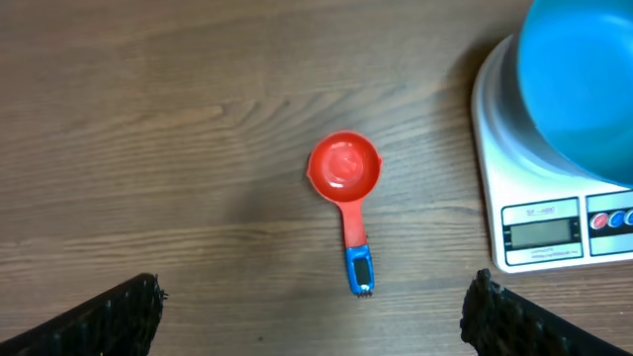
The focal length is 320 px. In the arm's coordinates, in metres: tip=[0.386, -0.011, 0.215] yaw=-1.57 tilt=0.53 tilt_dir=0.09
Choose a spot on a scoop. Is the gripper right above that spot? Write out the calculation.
Scoop: pixel (346, 161)
Going straight down, the gripper lands at: (329, 229)
Offset right in the picture ≈ 0.017 m
Offset up in the picture ≈ 0.065 m
Picture right, in the arm's axes = (cos(yaw), sin(yaw)) = (cos(-1.57), sin(-1.57)) = (0.001, -1.000)
Picture up, in the arm's axes = (-sin(yaw), cos(yaw)) = (1.000, 0.001)
Move = offset right * picture right + offset up * picture up = 0.017 * (0.001, -1.000) + 0.065 * (1.000, 0.001) = (0.065, -0.017) m
New position = tip + move = (0.386, -0.011) + (0.065, -0.017) = (0.451, -0.028) m
Distance to move = sqrt(0.065^2 + (-0.017)^2) = 0.067 m
Lined up (within 0.02 m)? 0.067 >= 0.02, so no
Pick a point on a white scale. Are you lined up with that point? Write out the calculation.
White scale: pixel (559, 213)
Going straight down, the gripper lands at: (329, 229)
Offset right in the picture ≈ 0.204 m
Offset up in the picture ≈ 0.018 m
Picture right, in the arm's axes = (cos(yaw), sin(yaw)) = (cos(-1.57), sin(-1.57)) = (0.001, -1.000)
Picture up, in the arm's axes = (-sin(yaw), cos(yaw)) = (1.000, 0.001)
Move = offset right * picture right + offset up * picture up = 0.204 * (0.001, -1.000) + 0.018 * (1.000, 0.001) = (0.018, -0.204) m
New position = tip + move = (0.386, -0.011) + (0.018, -0.204) = (0.404, -0.215) m
Distance to move = sqrt(0.018^2 + (-0.204)^2) = 0.205 m
Lined up (within 0.02 m)? 0.205 >= 0.02, so no
